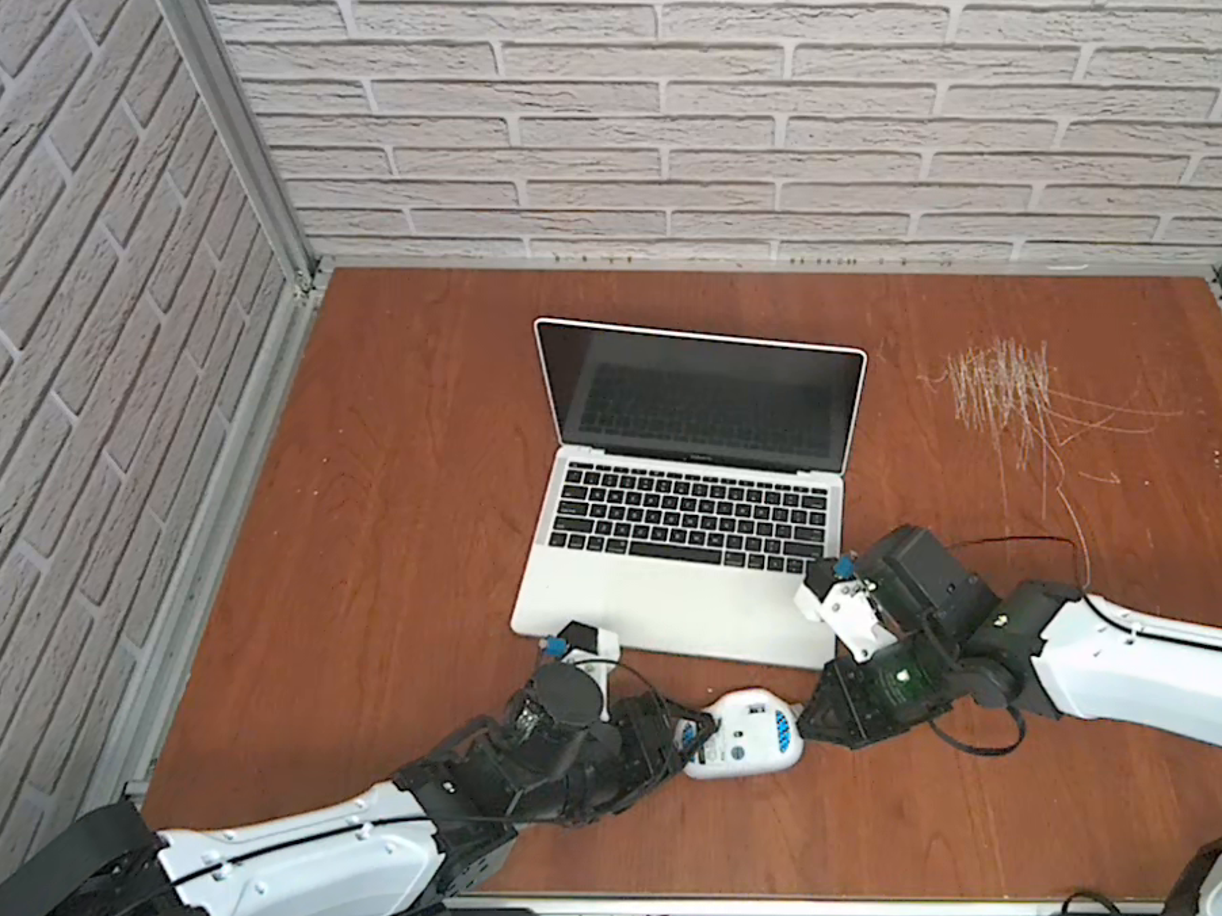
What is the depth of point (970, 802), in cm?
83.6
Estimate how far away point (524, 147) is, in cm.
113.5
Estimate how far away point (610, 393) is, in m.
1.09
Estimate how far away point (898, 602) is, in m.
0.71
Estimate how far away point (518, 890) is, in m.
0.80
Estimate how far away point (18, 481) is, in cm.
76.7
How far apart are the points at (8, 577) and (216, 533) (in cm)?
28.3
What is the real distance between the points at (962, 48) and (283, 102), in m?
0.74
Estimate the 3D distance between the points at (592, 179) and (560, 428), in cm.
32.1
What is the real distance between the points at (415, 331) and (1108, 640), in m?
0.86
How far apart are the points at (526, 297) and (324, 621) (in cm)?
44.7
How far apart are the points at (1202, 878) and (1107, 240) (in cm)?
79.0
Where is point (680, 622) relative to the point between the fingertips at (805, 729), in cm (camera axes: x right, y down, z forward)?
-11.0, -6.3, 10.4
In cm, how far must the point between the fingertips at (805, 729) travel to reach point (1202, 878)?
30.9
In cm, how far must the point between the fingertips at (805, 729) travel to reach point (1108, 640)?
33.0
